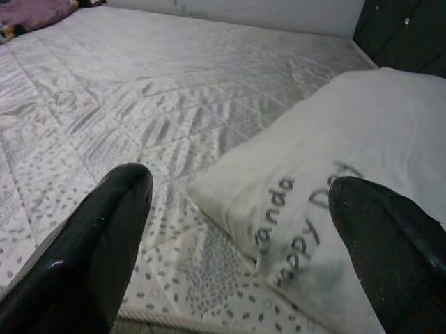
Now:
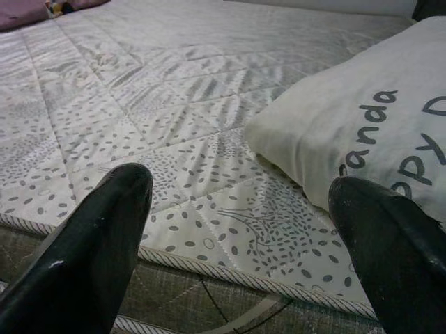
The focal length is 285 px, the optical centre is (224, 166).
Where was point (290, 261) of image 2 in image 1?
[219, 304]
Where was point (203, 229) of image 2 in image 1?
[151, 281]
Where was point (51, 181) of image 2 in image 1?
[18, 244]
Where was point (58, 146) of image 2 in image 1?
[22, 204]
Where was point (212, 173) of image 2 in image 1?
[161, 226]
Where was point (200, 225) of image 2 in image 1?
[149, 278]
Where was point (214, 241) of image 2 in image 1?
[160, 291]
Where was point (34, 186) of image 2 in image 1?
[2, 250]
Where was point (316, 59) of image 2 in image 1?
[262, 91]
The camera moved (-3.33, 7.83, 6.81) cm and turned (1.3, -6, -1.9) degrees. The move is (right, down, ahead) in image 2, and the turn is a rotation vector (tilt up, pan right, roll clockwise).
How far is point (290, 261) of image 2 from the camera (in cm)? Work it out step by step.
Same point in image 1: (219, 304)
Lens distortion: small
With the camera's turn undone = (219, 304) rotated by (-1.3, 6, 1.9) degrees = (244, 313)
Disparity in y = 313 - 261 = 52 px
Pixels from centre = 313 - 166 = 147 px
Depth = (focal length × move down - pixels from centre × move ahead) / disparity = (285 × 7.83 - 147 × 6.81) / 52 = (2231.55 - 1001.07) / 52 = 1230.48 / 52 = 23.7 cm
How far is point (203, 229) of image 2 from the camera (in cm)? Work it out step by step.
Same point in image 1: (151, 281)
Lens distortion: small
With the camera's turn undone = (151, 281) rotated by (-1.3, 6, 1.9) degrees = (178, 284)
Disparity in y = 284 - 229 = 55 px
Pixels from centre = 284 - 166 = 118 px
Depth = (focal length × move down - pixels from centre × move ahead) / disparity = (285 × 7.83 - 118 × 6.81) / 55 = (2231.55 - 803.58) / 55 = 1427.97 / 55 = 26.0 cm
